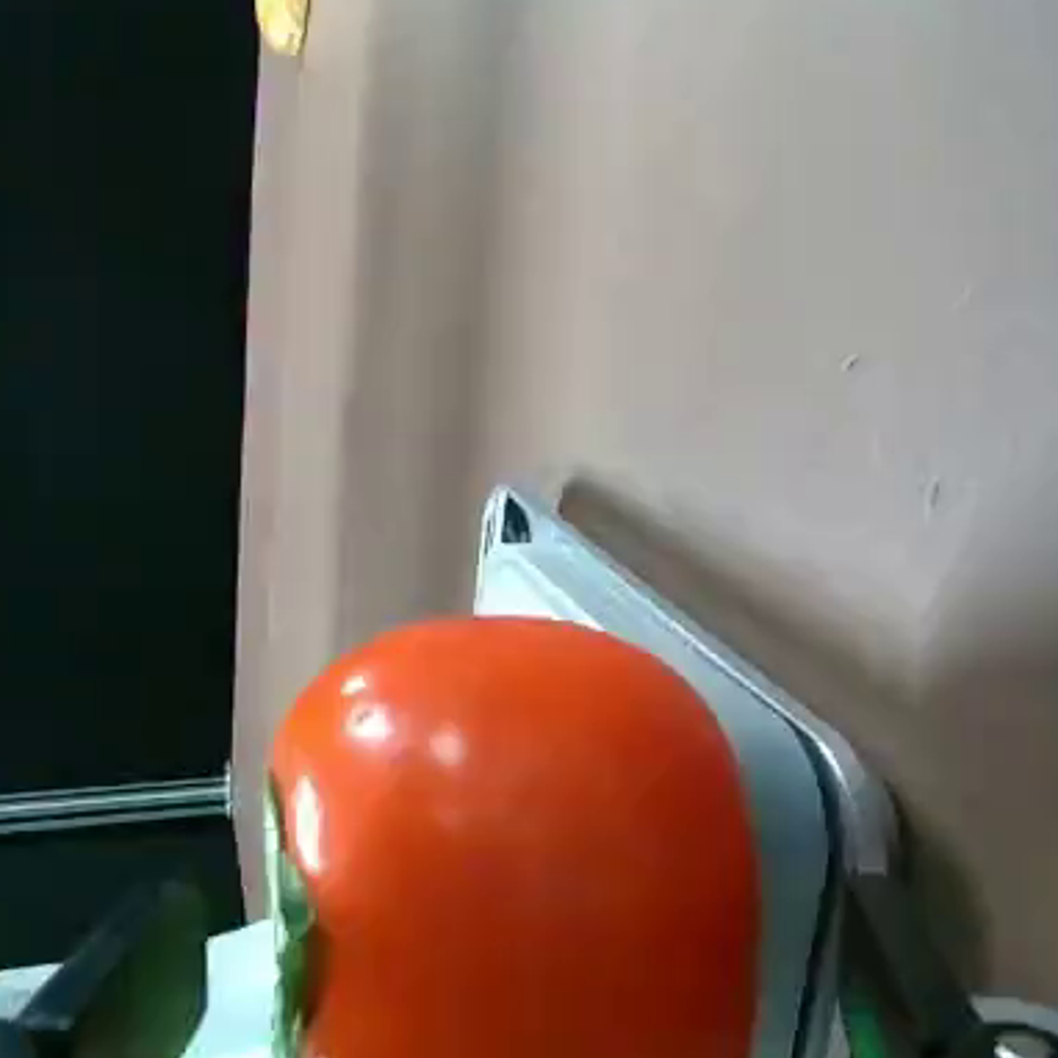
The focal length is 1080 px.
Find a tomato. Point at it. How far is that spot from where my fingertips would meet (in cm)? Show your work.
Where the fingertips would meet: pixel (529, 879), depth ≈ 15.6 cm
Tomato: pixel (519, 846), depth ≈ 12.7 cm
Forward = object depth − fingertip depth = 12.7 − 15.6 = -2.9 cm
Right of the fingertips ≈ 0.0 cm
Down from the fingertips ≈ -1.4 cm
Straight-line distance = √(forward² + right² + down²) = √((-2.9)² + 0.0² + (-1.4)²) = 3.2 cm
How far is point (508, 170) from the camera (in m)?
0.39
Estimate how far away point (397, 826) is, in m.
0.13
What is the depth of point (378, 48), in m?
0.60
